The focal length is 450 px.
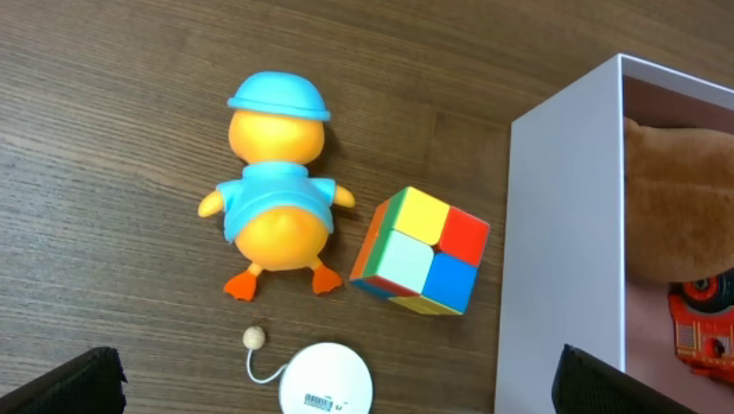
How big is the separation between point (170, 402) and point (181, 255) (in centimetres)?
7.4

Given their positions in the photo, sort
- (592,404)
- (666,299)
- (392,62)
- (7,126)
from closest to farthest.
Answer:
1. (592,404)
2. (7,126)
3. (392,62)
4. (666,299)

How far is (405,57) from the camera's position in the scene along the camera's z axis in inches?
12.13

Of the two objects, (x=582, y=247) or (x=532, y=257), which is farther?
(x=532, y=257)

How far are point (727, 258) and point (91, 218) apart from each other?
14.04 inches

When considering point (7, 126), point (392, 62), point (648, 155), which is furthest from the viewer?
point (392, 62)

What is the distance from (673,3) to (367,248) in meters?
0.361

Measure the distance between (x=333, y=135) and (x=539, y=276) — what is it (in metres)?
0.147

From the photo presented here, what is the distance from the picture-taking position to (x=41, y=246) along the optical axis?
0.218 m

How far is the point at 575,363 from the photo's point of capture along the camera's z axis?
0.295 ft

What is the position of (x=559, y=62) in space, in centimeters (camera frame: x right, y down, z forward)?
(14.4, -10.9, 34.8)

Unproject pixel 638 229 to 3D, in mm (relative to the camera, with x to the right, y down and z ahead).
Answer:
(158, 13, 272)

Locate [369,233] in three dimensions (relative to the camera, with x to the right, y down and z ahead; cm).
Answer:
(0.1, 1.5, 26.1)

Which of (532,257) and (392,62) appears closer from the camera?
(532,257)

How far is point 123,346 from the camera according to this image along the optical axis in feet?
0.720

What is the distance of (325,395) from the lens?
0.234 metres

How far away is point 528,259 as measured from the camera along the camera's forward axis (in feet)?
0.907

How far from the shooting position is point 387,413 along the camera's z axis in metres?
0.252

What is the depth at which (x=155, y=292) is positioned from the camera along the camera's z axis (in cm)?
22.9

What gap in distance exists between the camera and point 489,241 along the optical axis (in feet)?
0.970

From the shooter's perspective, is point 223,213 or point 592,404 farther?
point 223,213

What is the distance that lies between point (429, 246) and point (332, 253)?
0.063 meters

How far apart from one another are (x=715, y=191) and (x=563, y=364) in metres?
0.236
